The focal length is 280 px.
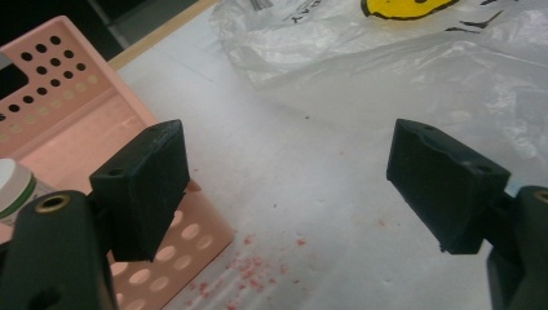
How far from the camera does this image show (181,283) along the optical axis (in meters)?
0.155

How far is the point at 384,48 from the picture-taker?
236 mm

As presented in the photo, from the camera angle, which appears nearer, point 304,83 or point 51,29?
point 304,83

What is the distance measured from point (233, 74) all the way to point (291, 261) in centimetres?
19.2

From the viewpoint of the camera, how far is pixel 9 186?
174 millimetres

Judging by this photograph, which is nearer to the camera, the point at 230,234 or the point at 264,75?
the point at 230,234

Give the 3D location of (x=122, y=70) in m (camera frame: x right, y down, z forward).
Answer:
(-0.194, -0.109, 0.355)

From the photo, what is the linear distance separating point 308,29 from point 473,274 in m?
0.239

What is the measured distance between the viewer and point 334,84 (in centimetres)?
22.7

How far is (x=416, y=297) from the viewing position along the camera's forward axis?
0.417 ft

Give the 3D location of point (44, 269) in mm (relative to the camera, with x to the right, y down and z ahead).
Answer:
(-42, 21, 51)

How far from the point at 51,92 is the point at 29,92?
0.057ft

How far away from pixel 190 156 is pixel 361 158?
0.426 feet

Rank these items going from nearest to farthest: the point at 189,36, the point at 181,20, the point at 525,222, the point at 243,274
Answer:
the point at 525,222 < the point at 243,274 < the point at 189,36 < the point at 181,20

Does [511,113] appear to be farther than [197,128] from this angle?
No

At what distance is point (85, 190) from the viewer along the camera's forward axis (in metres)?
0.230

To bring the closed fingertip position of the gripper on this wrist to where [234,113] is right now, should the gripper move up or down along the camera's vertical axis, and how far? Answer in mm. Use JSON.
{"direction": "up", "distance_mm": 32}

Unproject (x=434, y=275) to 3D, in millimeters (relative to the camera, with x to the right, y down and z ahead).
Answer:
(75, 56, 130)

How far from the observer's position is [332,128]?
20.0 centimetres

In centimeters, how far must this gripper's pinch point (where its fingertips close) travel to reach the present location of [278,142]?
9.9

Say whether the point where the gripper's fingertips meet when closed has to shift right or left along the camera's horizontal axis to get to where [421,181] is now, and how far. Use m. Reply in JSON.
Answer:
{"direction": "right", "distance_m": 0.043}

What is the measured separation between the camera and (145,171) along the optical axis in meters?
0.076

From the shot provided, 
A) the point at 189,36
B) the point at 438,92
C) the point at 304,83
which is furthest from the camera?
the point at 189,36

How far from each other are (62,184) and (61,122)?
0.095 meters

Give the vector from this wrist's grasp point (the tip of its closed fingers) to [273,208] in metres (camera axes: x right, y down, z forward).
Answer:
(-0.005, 0.038, 0.068)

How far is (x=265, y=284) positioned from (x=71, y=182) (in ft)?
0.659

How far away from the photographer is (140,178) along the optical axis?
0.239 ft
